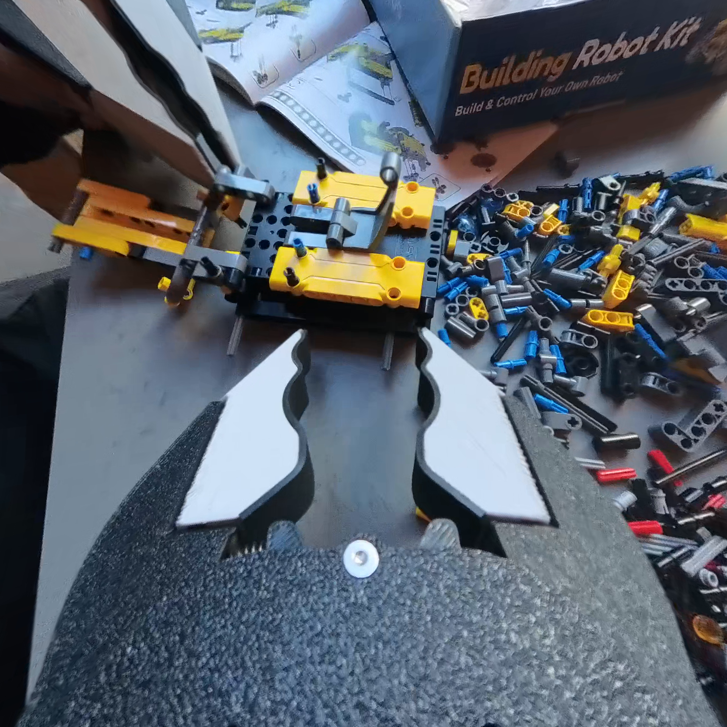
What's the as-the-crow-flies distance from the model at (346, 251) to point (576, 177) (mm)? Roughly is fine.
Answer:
I get 169 mm.
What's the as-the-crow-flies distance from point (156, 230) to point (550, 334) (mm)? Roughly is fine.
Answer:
I get 228 mm.
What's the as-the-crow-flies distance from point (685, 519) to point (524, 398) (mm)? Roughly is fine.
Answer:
I get 75 mm.
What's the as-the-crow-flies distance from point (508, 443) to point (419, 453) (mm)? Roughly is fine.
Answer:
I get 24 mm.
